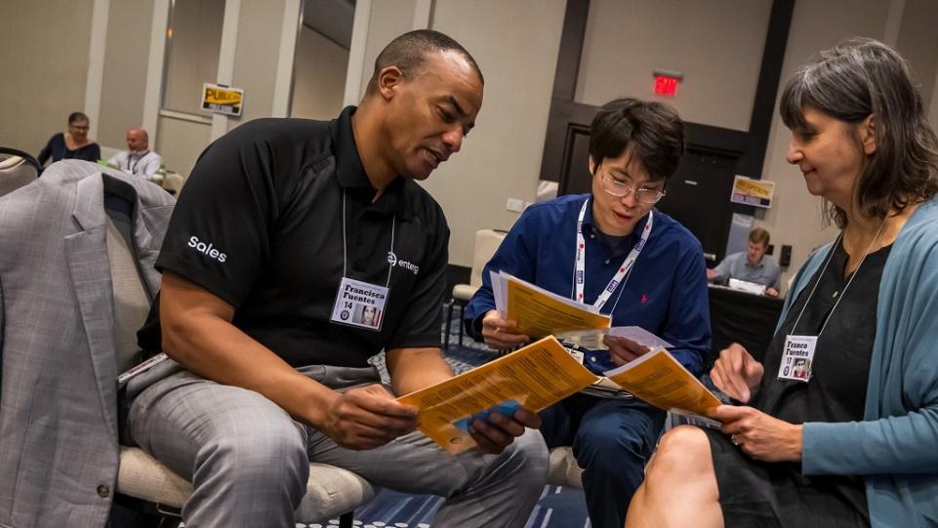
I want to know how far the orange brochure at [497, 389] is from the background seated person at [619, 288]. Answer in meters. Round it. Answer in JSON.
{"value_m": 0.7}
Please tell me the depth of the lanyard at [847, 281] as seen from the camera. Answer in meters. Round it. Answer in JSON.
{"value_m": 1.8}
